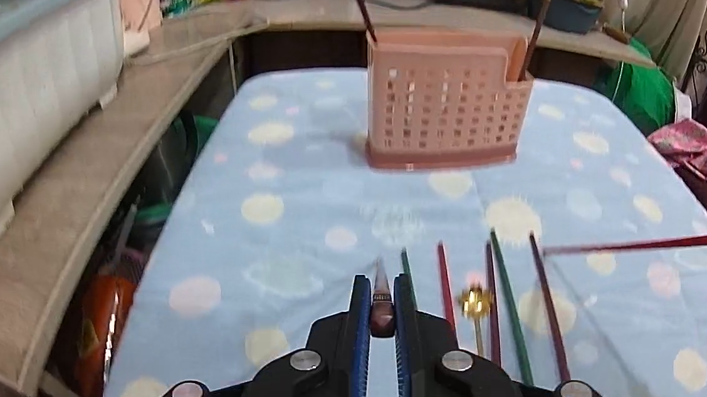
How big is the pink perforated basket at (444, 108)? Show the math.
Real size ≈ 15.9 cm
Edge pixels: (449, 167), (450, 30)
Size in pixels = √((450 - 449)² + (167 - 30)²) = 137 px
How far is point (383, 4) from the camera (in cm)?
90.2
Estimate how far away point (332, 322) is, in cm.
9.6
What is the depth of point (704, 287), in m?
0.30
